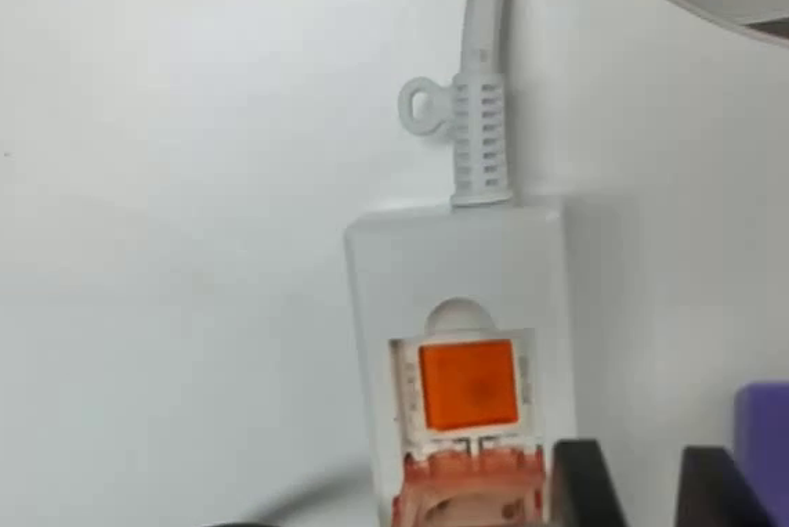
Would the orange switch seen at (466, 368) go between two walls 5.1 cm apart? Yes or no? Yes
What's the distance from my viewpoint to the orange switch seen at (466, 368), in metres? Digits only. 0.24
